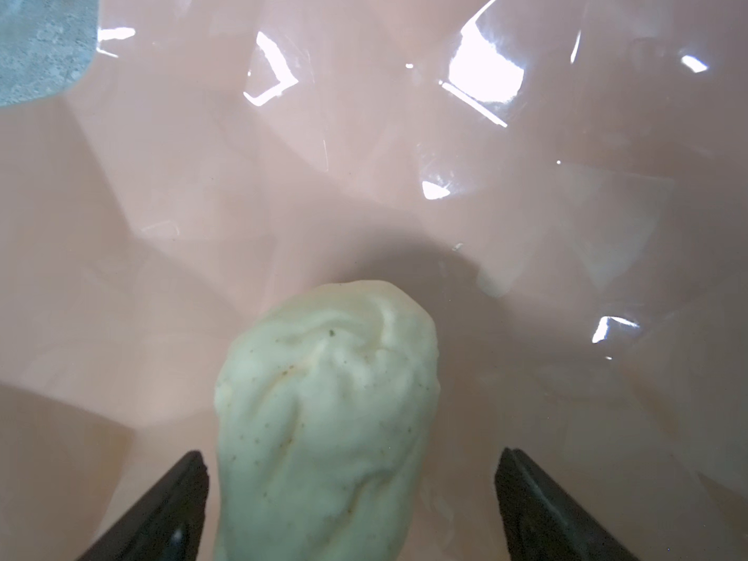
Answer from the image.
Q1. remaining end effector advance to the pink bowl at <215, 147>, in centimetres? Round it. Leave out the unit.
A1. 9

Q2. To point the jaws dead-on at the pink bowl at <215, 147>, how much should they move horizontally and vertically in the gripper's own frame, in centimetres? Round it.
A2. left 5, then up 6

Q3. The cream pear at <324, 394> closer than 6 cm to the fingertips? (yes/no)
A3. Yes

